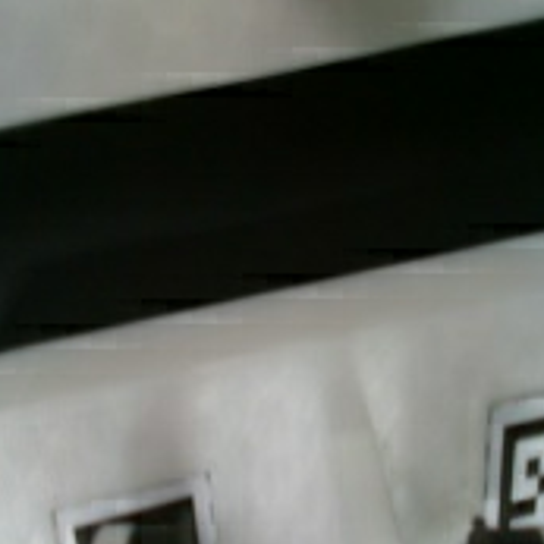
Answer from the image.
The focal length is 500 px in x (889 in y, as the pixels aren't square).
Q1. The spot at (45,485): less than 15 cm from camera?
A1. Yes.

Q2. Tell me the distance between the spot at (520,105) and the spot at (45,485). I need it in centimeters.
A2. ~8.8 cm

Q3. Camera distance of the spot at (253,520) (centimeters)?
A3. The depth is 8.6 cm.

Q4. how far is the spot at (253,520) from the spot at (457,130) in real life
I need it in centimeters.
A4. I get 5.3 cm.

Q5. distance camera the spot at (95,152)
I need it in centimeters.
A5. 8.3 cm.

